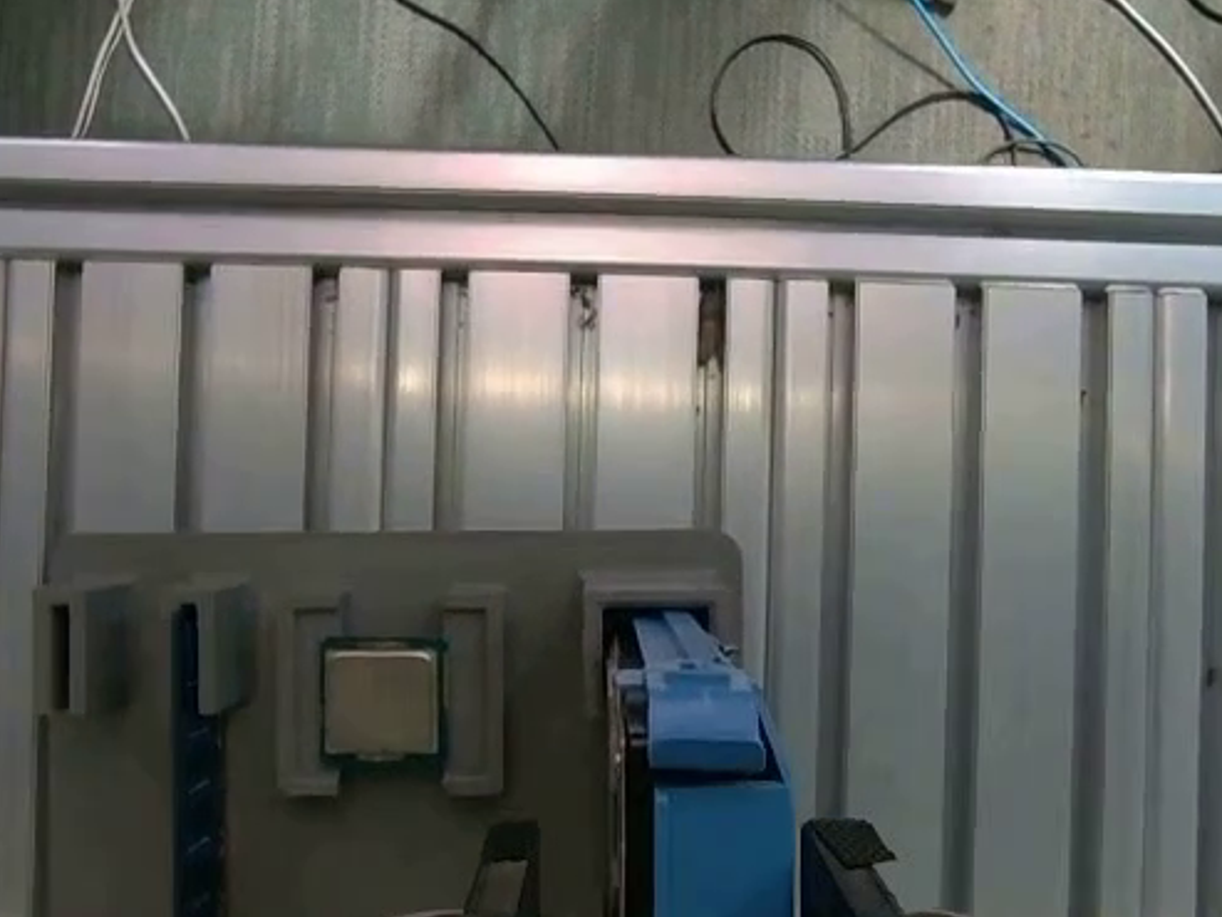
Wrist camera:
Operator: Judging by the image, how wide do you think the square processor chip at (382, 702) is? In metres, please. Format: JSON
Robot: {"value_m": 0.033}
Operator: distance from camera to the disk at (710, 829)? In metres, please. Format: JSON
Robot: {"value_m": 0.142}
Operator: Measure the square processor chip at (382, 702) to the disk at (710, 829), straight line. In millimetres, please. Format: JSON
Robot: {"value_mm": 160}
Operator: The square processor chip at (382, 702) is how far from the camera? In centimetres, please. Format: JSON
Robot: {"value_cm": 28.0}
